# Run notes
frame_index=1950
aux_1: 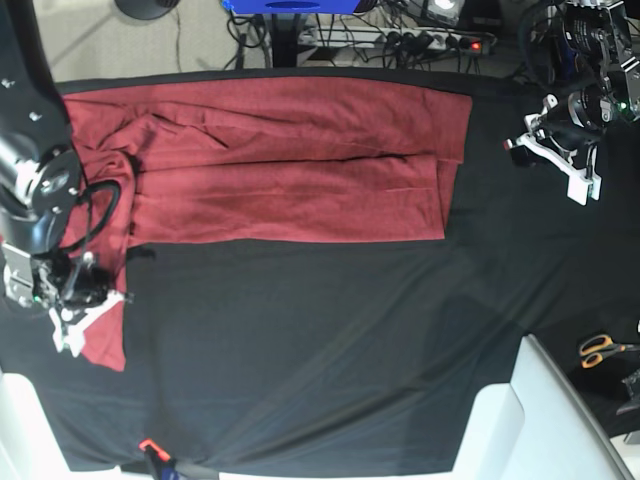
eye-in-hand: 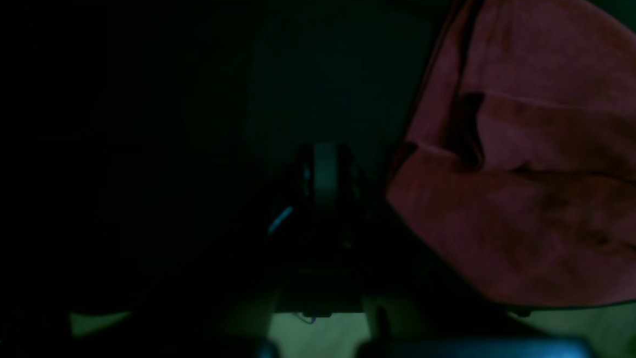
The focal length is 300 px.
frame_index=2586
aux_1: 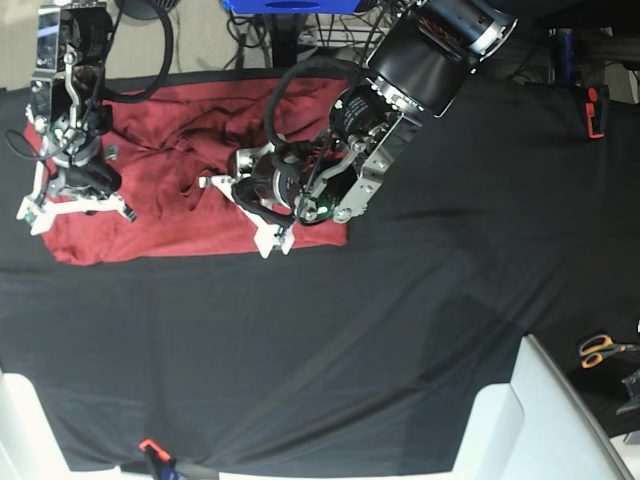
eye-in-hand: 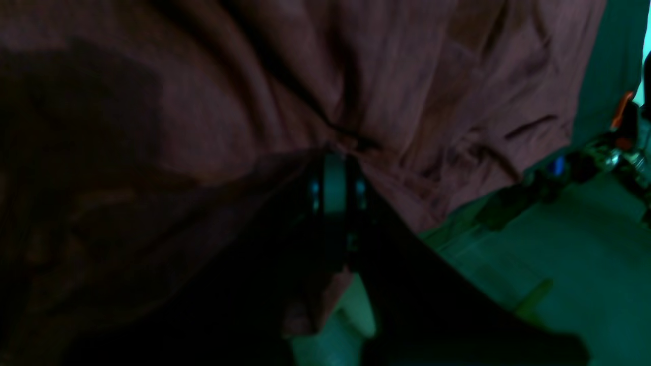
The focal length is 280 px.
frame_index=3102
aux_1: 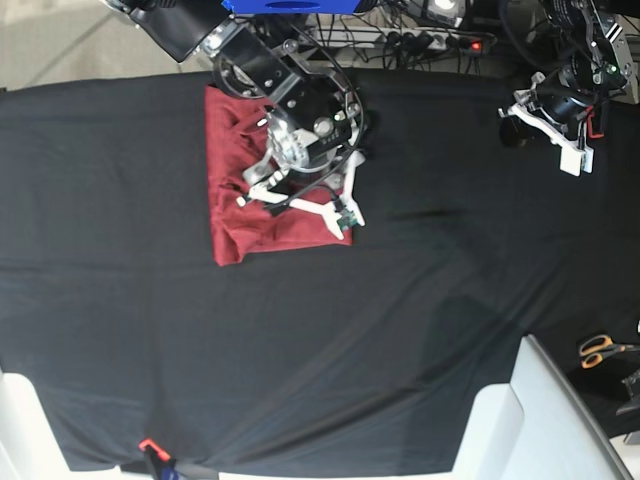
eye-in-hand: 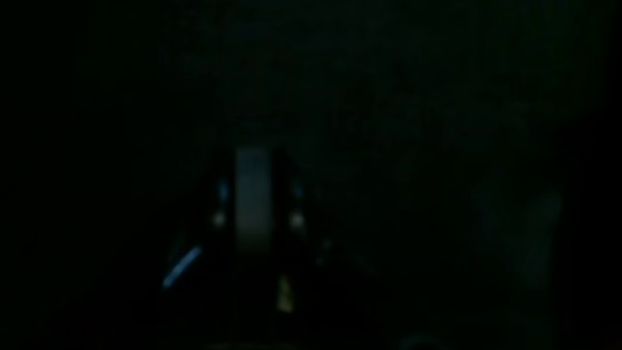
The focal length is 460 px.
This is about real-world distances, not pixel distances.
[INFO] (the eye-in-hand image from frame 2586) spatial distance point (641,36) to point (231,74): 44 centimeters.
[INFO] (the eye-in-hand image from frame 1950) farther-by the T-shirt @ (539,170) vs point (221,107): 5 centimeters.
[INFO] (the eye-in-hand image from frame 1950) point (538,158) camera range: 20 centimeters.
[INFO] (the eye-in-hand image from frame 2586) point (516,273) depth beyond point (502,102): 236 centimeters.
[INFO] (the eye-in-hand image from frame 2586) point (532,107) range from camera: 23 centimeters.
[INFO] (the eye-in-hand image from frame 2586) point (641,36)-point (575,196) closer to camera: Point (641,36).
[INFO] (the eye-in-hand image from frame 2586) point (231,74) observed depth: 9 centimeters.
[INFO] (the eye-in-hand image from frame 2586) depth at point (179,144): 9 centimeters.
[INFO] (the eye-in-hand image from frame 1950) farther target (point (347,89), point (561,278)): Point (561,278).
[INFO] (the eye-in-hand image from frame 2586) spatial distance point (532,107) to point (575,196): 404 centimeters.
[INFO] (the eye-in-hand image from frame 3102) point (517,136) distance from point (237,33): 13 centimeters.
